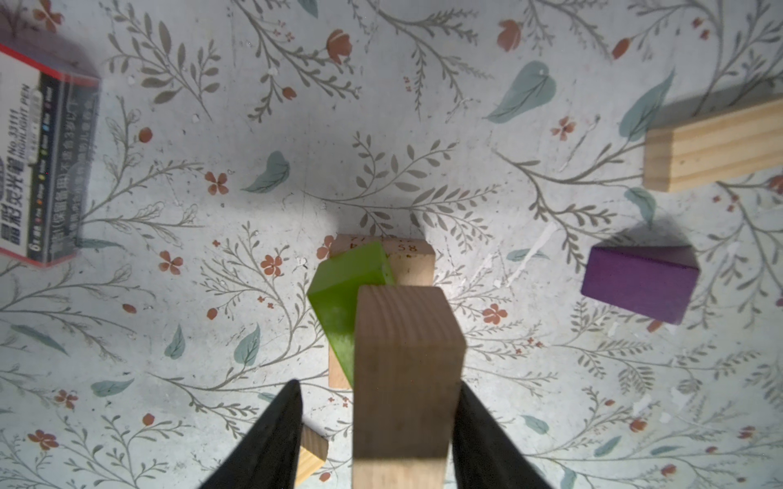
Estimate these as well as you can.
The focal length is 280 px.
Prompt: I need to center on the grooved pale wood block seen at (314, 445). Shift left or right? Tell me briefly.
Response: The grooved pale wood block seen at (314, 445) is positioned to the gripper's left.

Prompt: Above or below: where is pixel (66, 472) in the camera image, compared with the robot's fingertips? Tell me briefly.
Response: Pixel (66, 472) appears below the robot's fingertips in the camera image.

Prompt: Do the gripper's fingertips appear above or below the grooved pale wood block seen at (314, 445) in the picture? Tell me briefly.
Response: In the picture, the gripper's fingertips are above the grooved pale wood block seen at (314, 445).

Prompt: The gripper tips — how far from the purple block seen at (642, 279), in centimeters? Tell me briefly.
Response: Straight-line range from the fingertips to the purple block seen at (642, 279): 15.2 centimetres.

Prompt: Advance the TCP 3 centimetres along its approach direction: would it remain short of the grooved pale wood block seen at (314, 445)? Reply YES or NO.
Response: YES.

